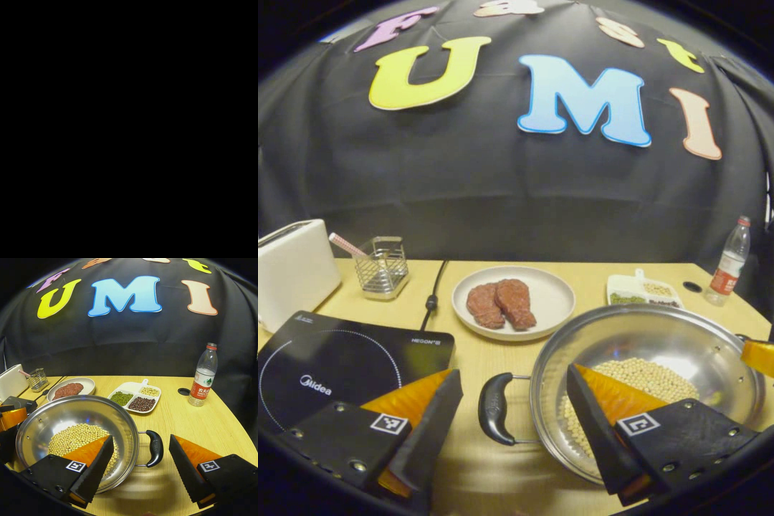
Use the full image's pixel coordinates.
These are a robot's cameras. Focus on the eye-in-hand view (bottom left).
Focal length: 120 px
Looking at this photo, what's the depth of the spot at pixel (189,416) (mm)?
about 300 millimetres
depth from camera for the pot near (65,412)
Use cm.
about 28.2 centimetres
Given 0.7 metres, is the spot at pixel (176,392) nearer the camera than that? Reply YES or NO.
YES
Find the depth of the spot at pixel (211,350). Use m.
about 0.250 metres
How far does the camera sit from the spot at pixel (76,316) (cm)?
about 45.5 centimetres
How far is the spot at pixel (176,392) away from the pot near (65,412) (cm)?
about 39.6 centimetres
